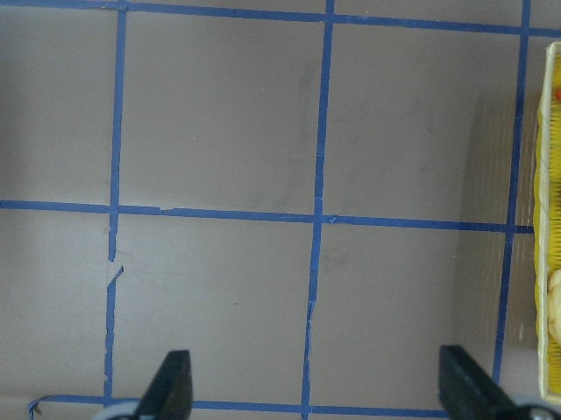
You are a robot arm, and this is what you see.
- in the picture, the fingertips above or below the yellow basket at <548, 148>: below
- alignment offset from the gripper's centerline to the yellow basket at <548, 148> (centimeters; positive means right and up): +26.4, +9.5
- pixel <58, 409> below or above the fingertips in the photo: below
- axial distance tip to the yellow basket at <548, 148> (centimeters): 27.9
